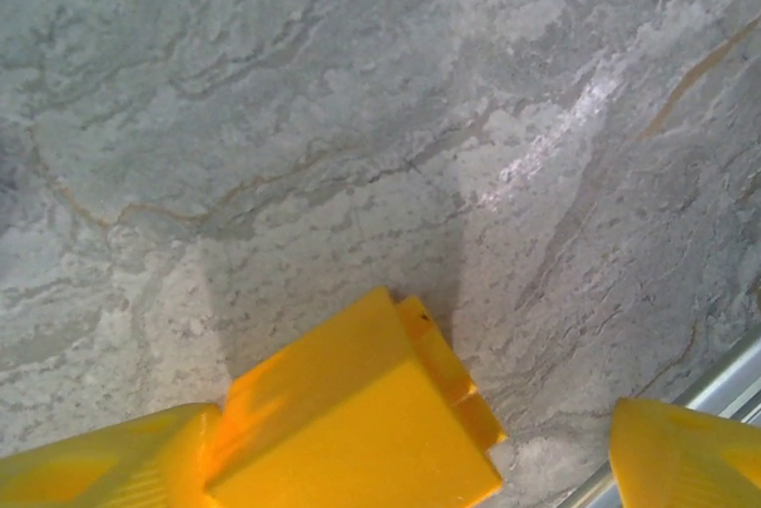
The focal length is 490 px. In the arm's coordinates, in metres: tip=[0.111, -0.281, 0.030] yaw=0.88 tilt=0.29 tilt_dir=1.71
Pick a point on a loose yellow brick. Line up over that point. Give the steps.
Loose yellow brick: pixel (364, 430)
Spot straight below the gripper: (414, 428)
Offset right in the picture: about -0.010 m
Offset up in the picture: about 0.010 m
Picture right, in the arm's axes = (cos(yaw), sin(yaw)) = (cos(0.88), sin(0.88)) = (0.637, 0.771)
Picture up, in the arm's axes = (-sin(yaw), cos(yaw)) = (-0.771, 0.637)
Move = offset right * picture right + offset up * picture up = -0.010 * (0.637, 0.771) + 0.010 * (-0.771, 0.637) = (-0.014, -0.001) m
New position = tip + move = (0.111, -0.281) + (-0.014, -0.001) = (0.097, -0.282) m
Length of the move = sqrt((-0.014)^2 + (-0.001)^2) = 0.014 m
Already lined up (within 0.02 m)? 0.014 < 0.02, so yes
